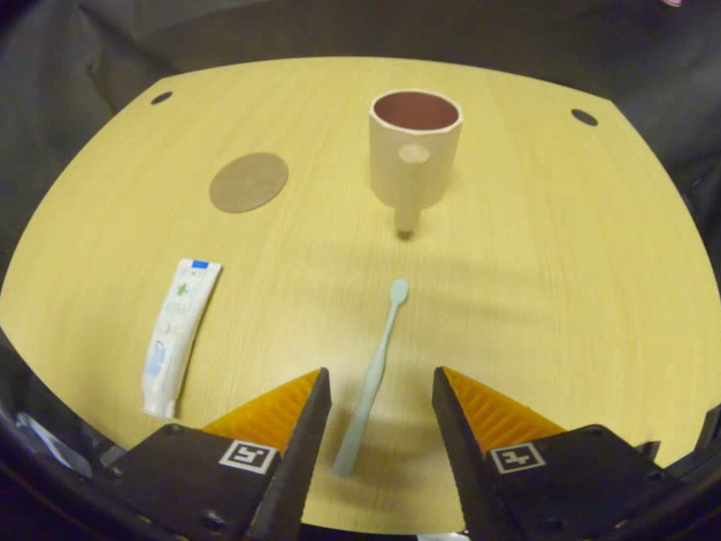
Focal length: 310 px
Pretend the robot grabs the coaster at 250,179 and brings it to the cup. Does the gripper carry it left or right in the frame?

right

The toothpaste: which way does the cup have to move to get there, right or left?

left

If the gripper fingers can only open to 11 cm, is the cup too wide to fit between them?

no

